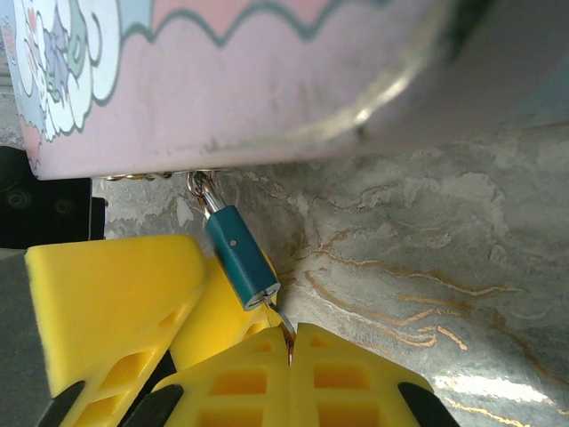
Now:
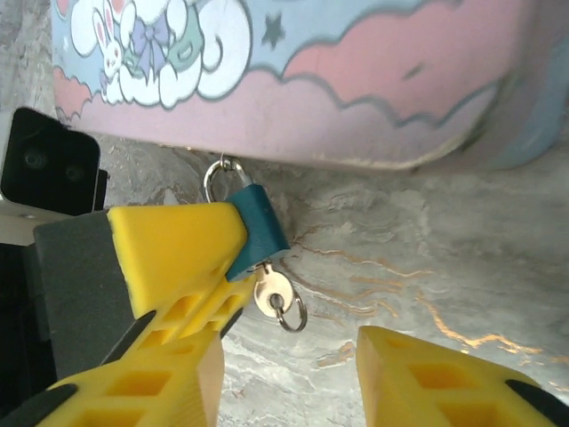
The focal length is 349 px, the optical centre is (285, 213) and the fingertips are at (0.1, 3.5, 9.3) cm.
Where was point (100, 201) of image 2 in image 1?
[97, 230]
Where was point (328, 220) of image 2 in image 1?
[360, 221]
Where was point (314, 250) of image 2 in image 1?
[345, 261]
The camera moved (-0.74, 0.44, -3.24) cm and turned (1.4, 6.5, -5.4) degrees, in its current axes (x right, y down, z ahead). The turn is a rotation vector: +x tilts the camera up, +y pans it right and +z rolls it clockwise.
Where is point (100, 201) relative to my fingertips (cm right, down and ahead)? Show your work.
Match in image 1: (97, 230)
Lens distortion: small
With the camera's turn undone = (97, 230) rotated by (-1.4, -6.5, 5.4) degrees = (41, 219)
Parallax in x = 41 - 100 = -59 px
Pixels from centre = 41 - 285 = -244 px
Depth = (focal length * move right - pixels from centre * move ahead) / parallax = (349 * (-0.74) - (-244) * (-3.24)) / (-59) = (-258.26 - 790.56) / (-59) = -1048.82 / (-59) = 17.8 cm
Right of the camera ~ -9.6 cm
Down from the camera ~ -0.6 cm
From the fingertips = (right, down, depth) - fingertips = (-9.6, -0.6, 17.8) - (0.1, 3.5, 9.3) = (-9.7, -4.1, 8.5) cm
If I closed now, would that point be between the fingertips? no
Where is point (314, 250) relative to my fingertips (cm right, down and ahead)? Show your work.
Match in image 1: (345, 261)
Lens distortion: small
With the camera's turn undone = (345, 261) rotated by (-1.4, -6.5, 5.4) degrees = (300, 273)
Parallax in y = 273 - 250 = 23 px
Pixels from centre = 273 - 213 = 60 px
Depth = (focal length * move down - pixels from centre * move ahead) / parallax = (349 * 0.44 - 60 * (-3.24)) / 23 = (153.56 - (-194.4)) / 23 = 347.96 / 23 = 15.1 cm
Right of the camera = (x - centre x) * depth / focal length = (314 - 285) * 15.1 / 349 = 1.3 cm
Down from the camera = (y - centre y) * depth / focal length = (250 - 213) * 15.1 / 349 = 1.6 cm
From the fingertips = (right, down, depth) - fingertips = (1.3, 1.6, 15.1) - (0.1, 3.5, 9.3) = (1.2, -1.9, 5.8) cm
If I closed now, would that point be between the fingertips? no
